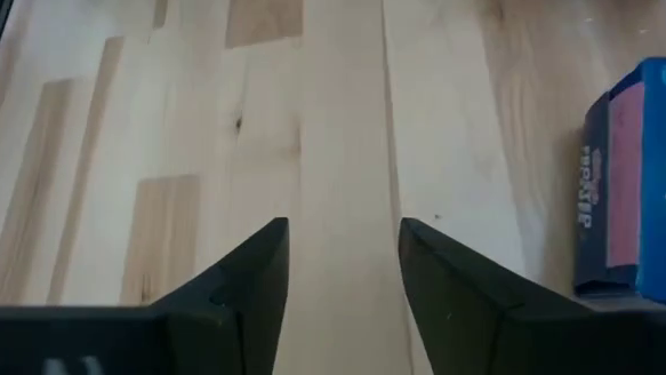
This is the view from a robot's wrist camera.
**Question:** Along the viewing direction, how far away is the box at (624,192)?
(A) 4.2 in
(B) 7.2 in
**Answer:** A

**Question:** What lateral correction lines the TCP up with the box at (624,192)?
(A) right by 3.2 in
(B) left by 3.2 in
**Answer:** A

